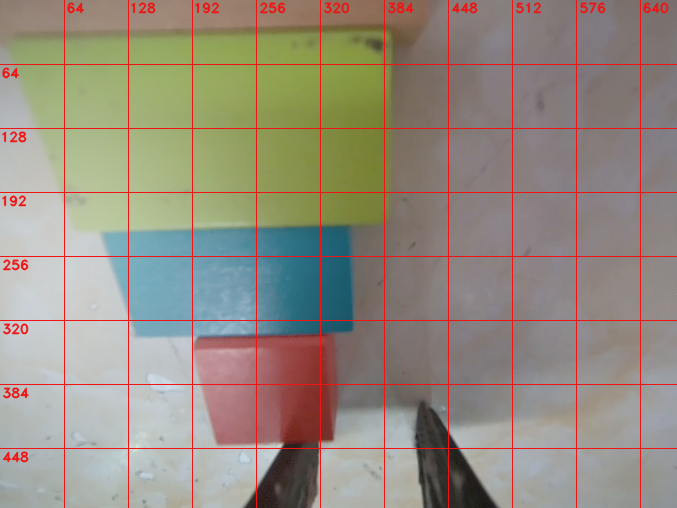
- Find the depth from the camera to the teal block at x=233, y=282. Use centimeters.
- 6.2 cm
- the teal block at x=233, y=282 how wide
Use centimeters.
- 2.3 cm
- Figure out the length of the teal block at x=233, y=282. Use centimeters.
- 4.9 cm
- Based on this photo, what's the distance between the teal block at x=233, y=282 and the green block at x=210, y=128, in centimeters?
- 2.7 cm
